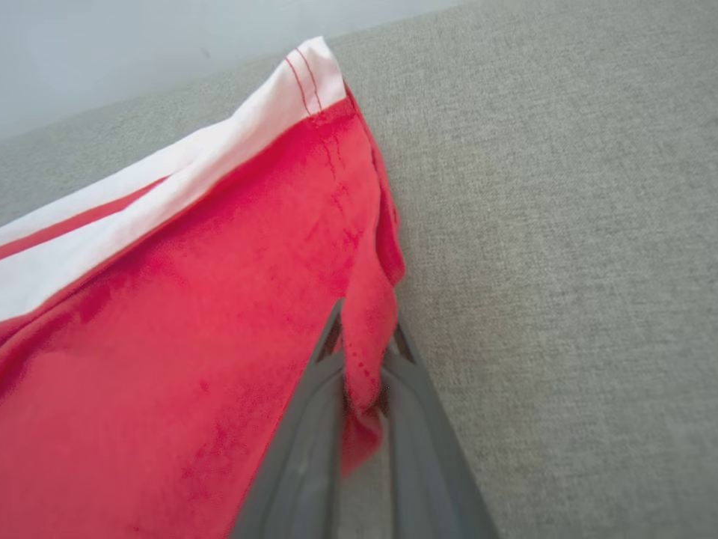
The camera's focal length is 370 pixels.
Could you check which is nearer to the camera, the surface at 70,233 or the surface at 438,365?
the surface at 438,365

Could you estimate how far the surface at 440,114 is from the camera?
Maybe 0.144 m.

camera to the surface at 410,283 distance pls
0.115 m or so.

